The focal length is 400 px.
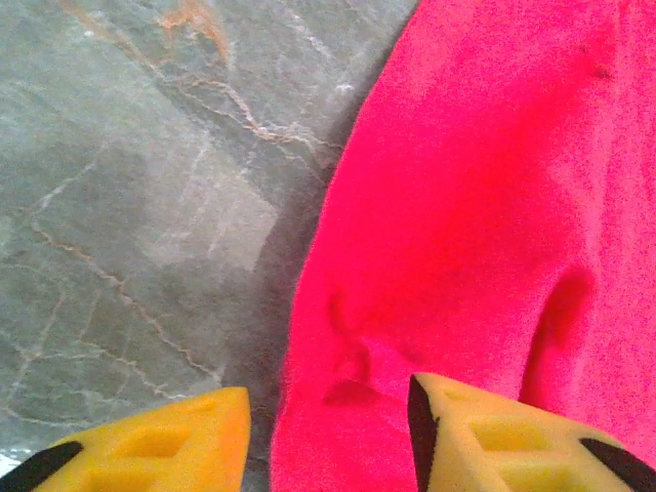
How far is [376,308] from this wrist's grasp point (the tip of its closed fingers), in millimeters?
44

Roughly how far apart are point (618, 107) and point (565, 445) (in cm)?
20.5

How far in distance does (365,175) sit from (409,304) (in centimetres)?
4.6

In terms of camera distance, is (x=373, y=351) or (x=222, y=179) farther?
(x=373, y=351)

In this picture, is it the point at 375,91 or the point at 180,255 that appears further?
the point at 375,91

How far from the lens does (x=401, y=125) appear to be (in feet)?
0.443

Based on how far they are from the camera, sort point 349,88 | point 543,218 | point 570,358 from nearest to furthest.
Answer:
point 349,88 → point 543,218 → point 570,358

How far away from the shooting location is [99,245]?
9.7 centimetres

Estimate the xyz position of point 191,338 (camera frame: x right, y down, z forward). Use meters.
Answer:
(-0.036, 0.025, 0.111)

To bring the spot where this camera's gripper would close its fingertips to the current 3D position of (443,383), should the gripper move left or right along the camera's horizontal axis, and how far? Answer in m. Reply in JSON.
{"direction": "right", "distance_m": 0.024}

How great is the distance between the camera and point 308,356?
125 mm

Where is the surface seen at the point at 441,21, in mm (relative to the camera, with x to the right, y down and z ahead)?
(42, -81, 143)

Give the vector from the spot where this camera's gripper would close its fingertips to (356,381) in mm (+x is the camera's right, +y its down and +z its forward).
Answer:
(10, 9, 38)

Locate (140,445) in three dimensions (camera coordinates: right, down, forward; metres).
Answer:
(-0.032, 0.035, 0.070)

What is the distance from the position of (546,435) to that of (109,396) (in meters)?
0.098

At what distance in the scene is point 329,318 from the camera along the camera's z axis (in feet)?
0.414

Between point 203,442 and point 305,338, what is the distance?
0.062m

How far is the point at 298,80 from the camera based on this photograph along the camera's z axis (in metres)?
0.118

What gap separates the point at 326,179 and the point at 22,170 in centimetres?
7.8

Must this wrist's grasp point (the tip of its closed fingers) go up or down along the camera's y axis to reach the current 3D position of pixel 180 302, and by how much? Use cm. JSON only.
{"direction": "up", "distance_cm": 2.0}

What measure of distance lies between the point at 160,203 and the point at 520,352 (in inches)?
5.60

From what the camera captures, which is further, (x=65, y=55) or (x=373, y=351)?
(x=373, y=351)

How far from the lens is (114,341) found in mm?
101

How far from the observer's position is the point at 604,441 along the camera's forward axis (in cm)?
6.2

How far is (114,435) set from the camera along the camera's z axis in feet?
0.221

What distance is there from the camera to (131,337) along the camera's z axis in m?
0.103

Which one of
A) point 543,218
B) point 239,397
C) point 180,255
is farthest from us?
point 543,218
